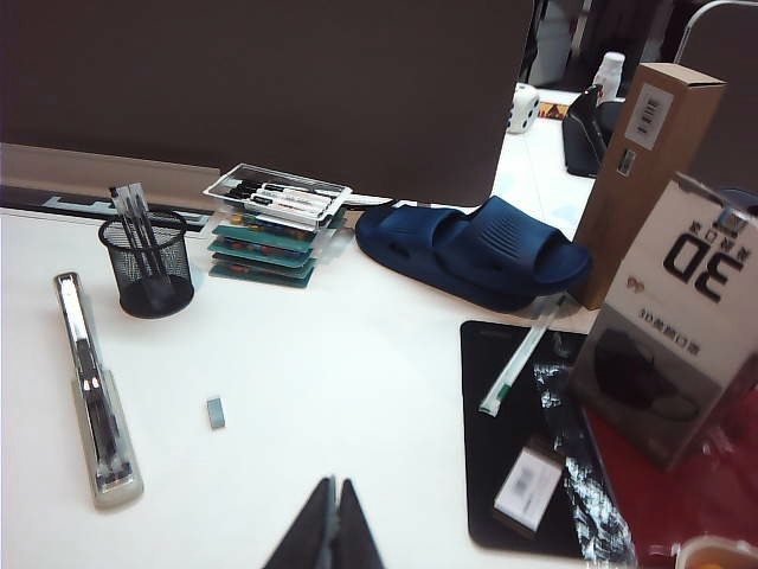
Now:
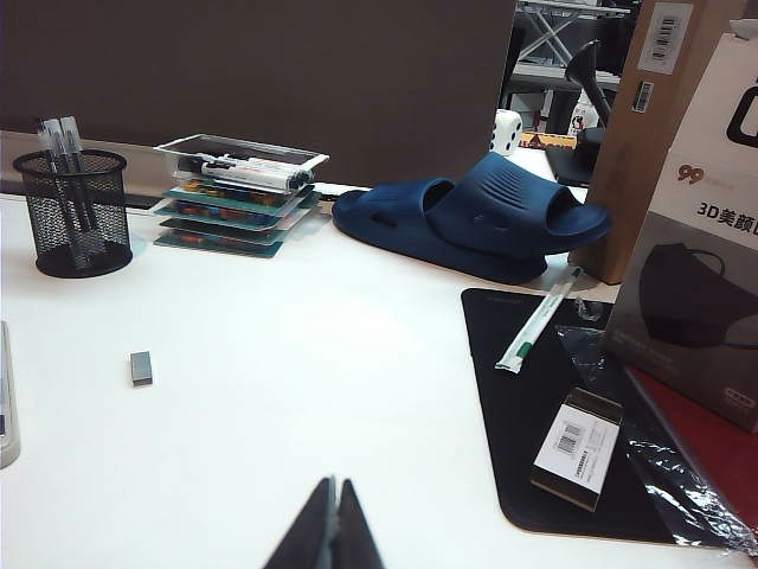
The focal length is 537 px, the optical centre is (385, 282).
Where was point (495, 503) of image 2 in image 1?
[465, 528]
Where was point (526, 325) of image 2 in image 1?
[508, 365]
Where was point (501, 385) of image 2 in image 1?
[481, 426]
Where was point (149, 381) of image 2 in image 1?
[223, 426]
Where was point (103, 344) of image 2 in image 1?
[185, 388]
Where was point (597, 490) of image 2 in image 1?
[535, 526]
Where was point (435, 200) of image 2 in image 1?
[444, 233]
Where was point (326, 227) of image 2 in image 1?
[350, 245]
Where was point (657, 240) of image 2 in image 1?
[609, 325]
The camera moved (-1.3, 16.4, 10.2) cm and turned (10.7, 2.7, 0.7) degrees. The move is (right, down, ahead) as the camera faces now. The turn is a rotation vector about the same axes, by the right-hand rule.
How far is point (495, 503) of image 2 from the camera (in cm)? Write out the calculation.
In image 1: (465, 528)
Lens distortion: small
Corrected for the turn = (465, 528) rotated by (-10.7, -2.7, -0.7) degrees = (451, 659)
Disparity in y = 659 - 503 = 156 px
Pixels from centre = 659 - 282 = 377 px
Depth = (focal length * move down - pixels from centre * move ahead) / disparity = (537 * 16.4 - 377 * 10.2) / 156 = (8806.8 - 3845.4) / 156 = 4961.4 / 156 = 31.8 cm
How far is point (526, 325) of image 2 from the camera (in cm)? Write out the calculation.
In image 1: (508, 365)
Lens distortion: small
Corrected for the turn = (508, 365) rotated by (-10.7, -2.7, -0.7) degrees = (488, 469)
Disparity in y = 469 - 325 = 144 px
Pixels from centre = 469 - 282 = 187 px
Depth = (focal length * move down - pixels from centre * move ahead) / disparity = (537 * 16.4 - 187 * 10.2) / 144 = (8806.8 - 1907.4) / 144 = 6899.4 / 144 = 47.9 cm
